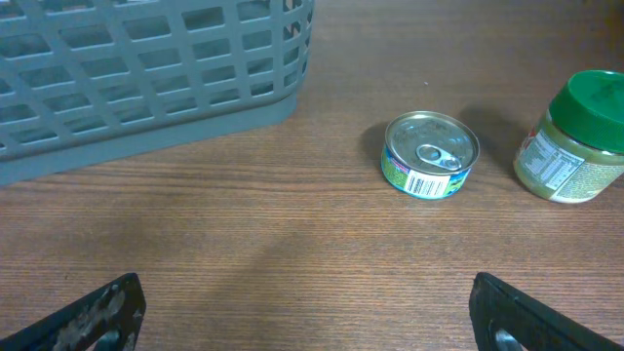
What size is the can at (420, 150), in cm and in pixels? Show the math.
Physical size ≈ 7.2 cm
Opposite edges: (385, 133), (467, 174)
Apparent size = sqrt((467 - 385)^2 + (174 - 133)^2) = 92 px
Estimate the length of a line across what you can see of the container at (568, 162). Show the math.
Physical size ≈ 9.6 cm
Opposite edges: (568, 80), (568, 202)
Apparent size = 202 - 80 = 122 px
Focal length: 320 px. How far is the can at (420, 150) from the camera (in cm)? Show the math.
Distance = focal length * physical size / apparent size = 320 * 7.2 / 92 = 25.0 cm
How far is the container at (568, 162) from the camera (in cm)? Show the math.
Distance = focal length * physical size / apparent size = 320 * 9.6 / 122 = 25.2 cm
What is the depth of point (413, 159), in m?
0.251
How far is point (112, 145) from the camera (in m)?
0.281
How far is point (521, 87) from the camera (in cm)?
36.7
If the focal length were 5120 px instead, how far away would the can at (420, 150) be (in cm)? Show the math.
Distance = focal length * physical size / apparent size = 5120 * 7.2 / 92 = 400.7 cm
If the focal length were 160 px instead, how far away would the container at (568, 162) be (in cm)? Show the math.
Distance = focal length * physical size / apparent size = 160 * 9.6 / 122 = 12.6 cm
